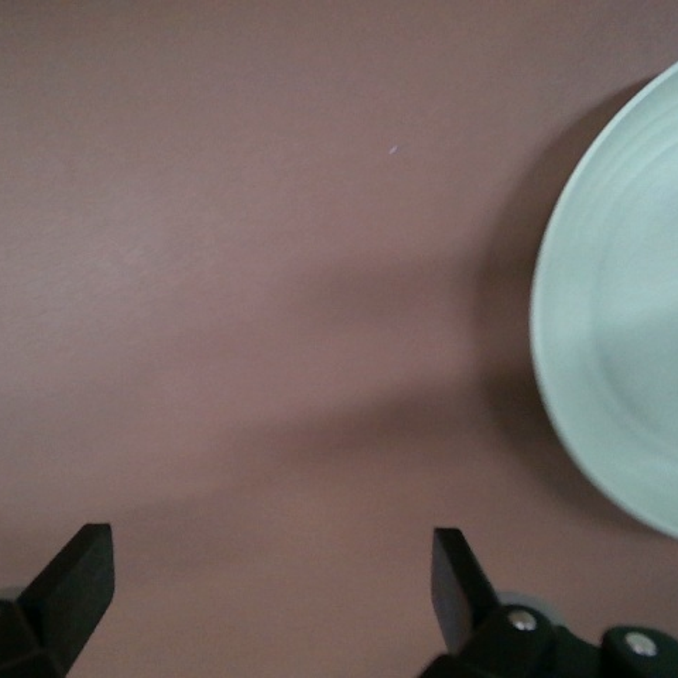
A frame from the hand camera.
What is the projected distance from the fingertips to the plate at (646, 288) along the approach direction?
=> 9.2 centimetres
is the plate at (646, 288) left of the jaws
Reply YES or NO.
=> NO
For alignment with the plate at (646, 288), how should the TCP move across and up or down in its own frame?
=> right by 16.4 centimetres, up by 7.3 centimetres
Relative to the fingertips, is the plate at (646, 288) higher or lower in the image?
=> higher
